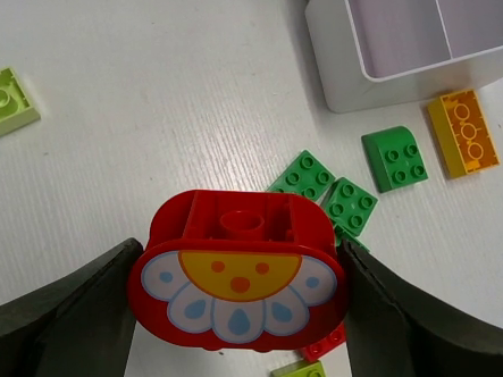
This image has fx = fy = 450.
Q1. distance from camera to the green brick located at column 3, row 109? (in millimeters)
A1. 282 mm.

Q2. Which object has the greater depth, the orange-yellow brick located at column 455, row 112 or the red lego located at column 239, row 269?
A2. The orange-yellow brick.

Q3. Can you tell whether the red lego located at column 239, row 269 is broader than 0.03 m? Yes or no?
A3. Yes.

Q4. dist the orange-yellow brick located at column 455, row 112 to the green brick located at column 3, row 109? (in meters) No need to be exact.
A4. 0.32 m.

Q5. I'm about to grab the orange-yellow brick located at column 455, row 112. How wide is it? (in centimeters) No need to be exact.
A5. 4 cm.

